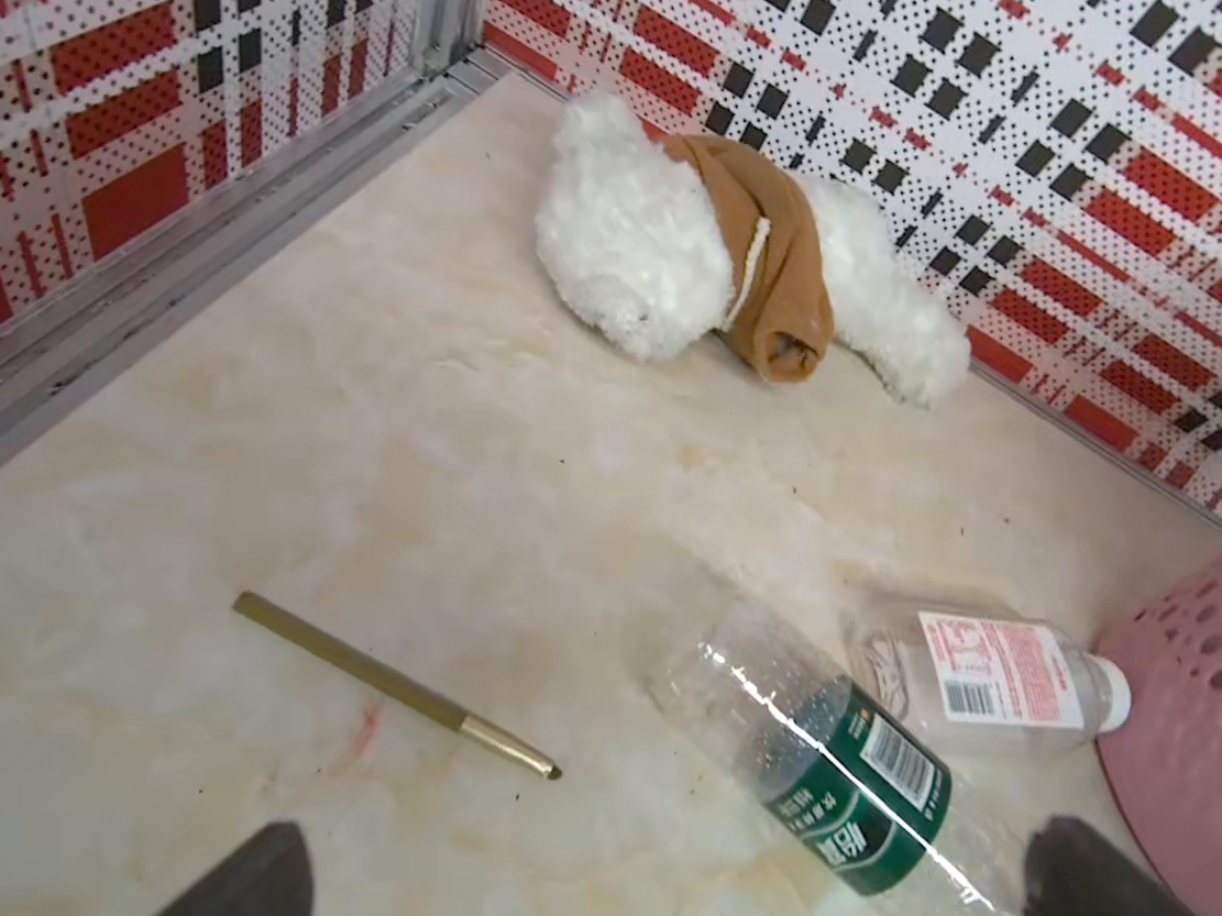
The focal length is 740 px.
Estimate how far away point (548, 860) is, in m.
0.289
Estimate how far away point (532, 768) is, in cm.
30.1
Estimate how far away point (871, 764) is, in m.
0.296
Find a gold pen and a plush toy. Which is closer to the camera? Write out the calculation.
Gold pen: pixel (395, 682), depth ≈ 29.8 cm
Plush toy: pixel (663, 247), depth ≈ 38.9 cm
Comparison: 29.8 < 38.9
Closer: gold pen
